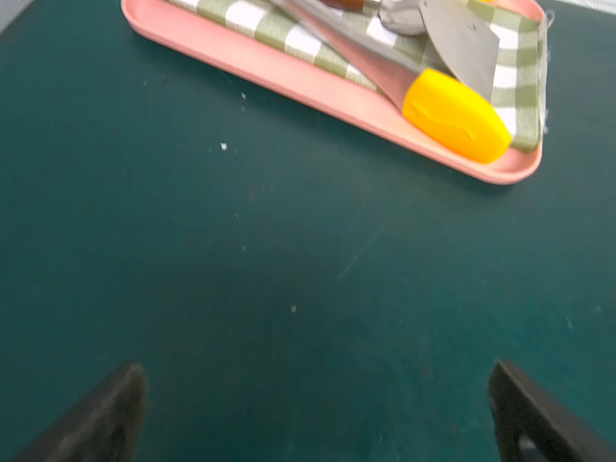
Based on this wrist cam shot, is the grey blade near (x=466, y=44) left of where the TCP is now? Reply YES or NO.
NO
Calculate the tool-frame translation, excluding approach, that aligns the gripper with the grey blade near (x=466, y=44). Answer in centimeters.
right: 10.9 centimeters, up: 6.1 centimeters
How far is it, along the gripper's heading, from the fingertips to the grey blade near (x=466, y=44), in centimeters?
~21.2 centimeters
